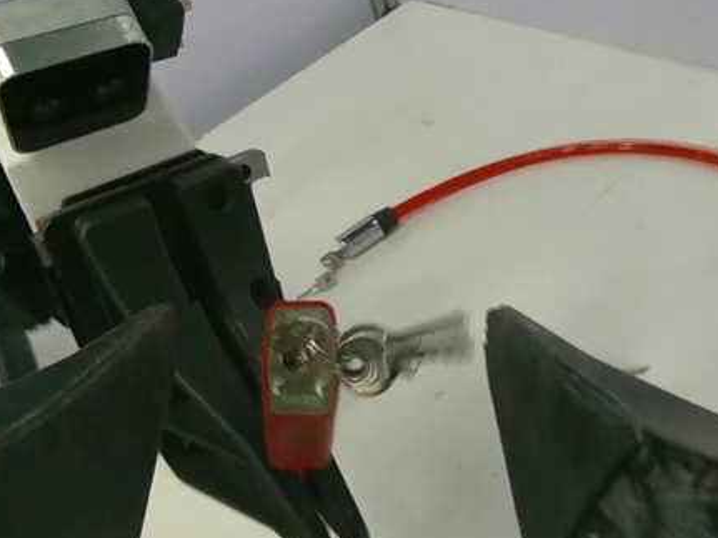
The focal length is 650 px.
- Am I right that point (x=593, y=10) is closer to the camera than point (x=209, y=502), or not?
- no
- Am I right that point (x=543, y=467) is closer to the camera than point (x=327, y=418), or not?
- yes
- Am I right that point (x=7, y=318) is closer to the camera than point (x=67, y=104), or not?
- no
- Under 1000mm from the camera, point (x=633, y=328)?
- yes
